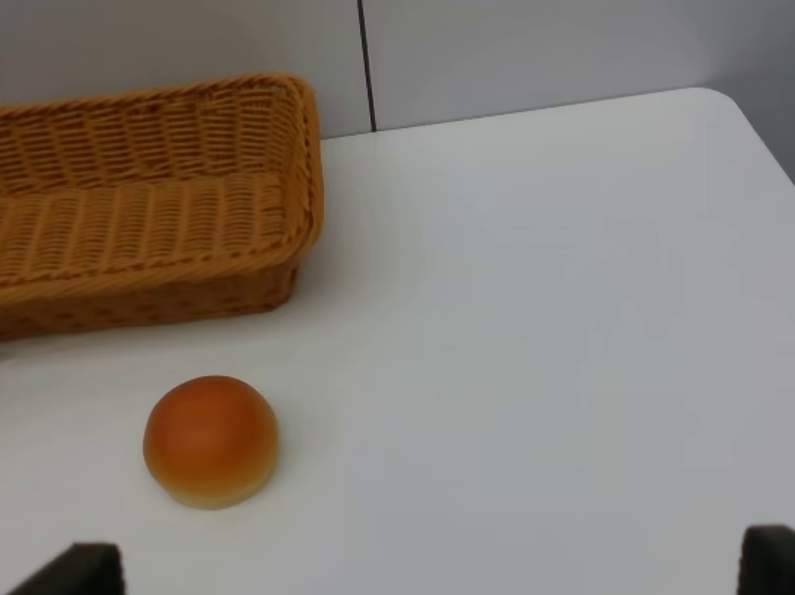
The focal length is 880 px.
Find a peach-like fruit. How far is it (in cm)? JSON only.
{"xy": [210, 441], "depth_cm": 42.2}
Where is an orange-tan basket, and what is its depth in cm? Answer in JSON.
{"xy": [111, 285], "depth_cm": 47.6}
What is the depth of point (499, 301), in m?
0.532
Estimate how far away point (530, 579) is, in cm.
40.6
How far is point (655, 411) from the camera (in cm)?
46.5
